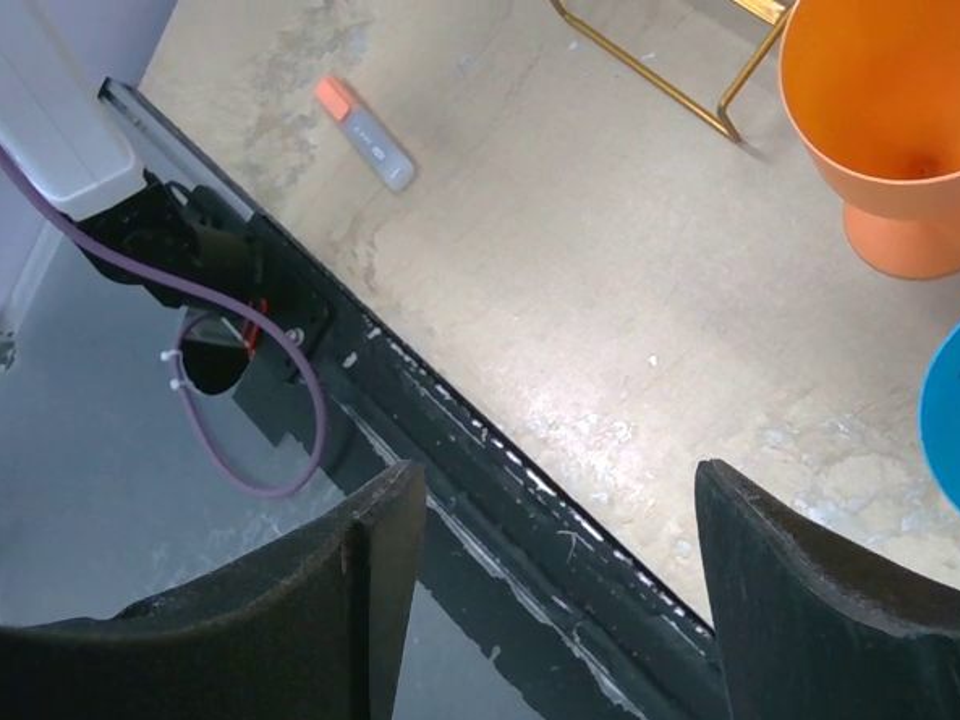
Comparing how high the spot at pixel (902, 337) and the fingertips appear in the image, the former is higher.
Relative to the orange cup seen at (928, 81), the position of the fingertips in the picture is lower.
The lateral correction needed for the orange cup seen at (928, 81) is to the right.
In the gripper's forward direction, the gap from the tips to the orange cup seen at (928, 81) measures 18.0 cm.
